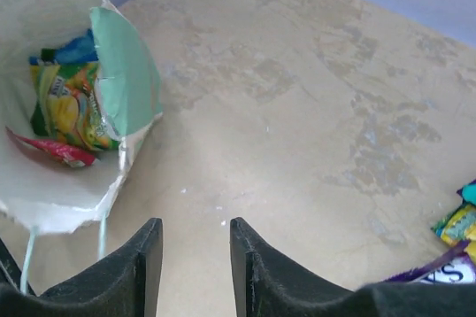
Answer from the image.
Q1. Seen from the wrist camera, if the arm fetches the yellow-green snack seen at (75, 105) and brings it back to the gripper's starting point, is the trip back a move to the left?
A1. no

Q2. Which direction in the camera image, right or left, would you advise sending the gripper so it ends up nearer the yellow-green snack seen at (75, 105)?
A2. left

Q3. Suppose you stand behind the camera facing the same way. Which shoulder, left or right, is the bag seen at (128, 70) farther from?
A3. right

